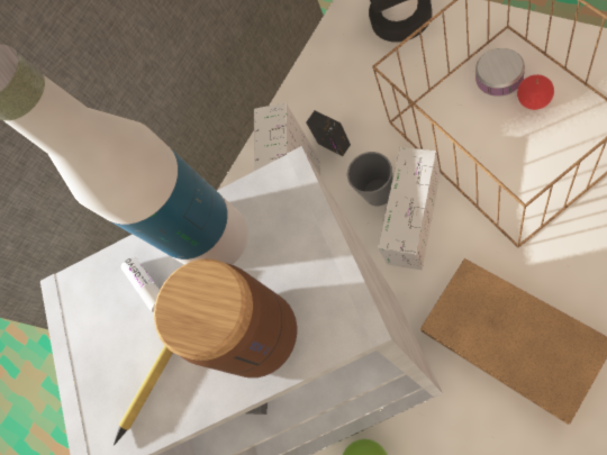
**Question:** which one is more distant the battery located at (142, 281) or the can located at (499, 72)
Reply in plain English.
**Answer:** Of the battery located at (142, 281) and the can located at (499, 72), the more remote from the camera is the can.

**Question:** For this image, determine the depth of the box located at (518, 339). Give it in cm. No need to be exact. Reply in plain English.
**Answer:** The box located at (518, 339) sits 82 cm from the camera.

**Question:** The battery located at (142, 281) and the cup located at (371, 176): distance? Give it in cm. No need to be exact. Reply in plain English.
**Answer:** Straight-line distance, the battery located at (142, 281) to the cup located at (371, 176): 62 cm.

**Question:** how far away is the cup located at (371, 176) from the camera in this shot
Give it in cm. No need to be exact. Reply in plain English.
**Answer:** The depth of the cup located at (371, 176) is 100 cm.

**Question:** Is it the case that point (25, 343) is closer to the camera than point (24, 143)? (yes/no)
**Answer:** No.

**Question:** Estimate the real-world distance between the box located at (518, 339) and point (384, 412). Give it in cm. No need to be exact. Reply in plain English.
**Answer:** Measured in 3D, the distance from the box located at (518, 339) to point (384, 412) is 23 cm.

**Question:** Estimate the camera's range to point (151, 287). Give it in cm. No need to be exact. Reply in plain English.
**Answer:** In this image, the depth of point (151, 287) is roughly 45 cm.

